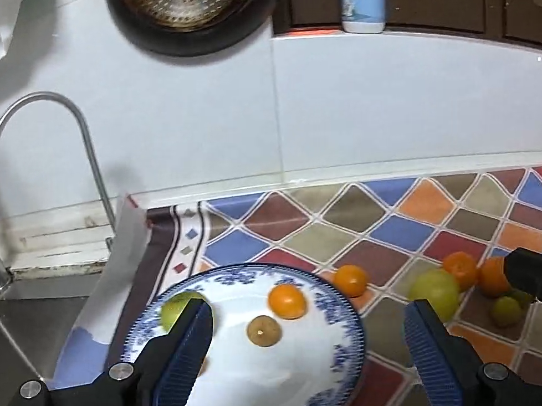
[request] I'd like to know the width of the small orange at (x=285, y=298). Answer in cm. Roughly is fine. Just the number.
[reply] 4
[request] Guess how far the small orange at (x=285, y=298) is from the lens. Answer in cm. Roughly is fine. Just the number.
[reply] 31
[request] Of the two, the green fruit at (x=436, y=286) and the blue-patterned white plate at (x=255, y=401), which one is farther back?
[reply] green fruit
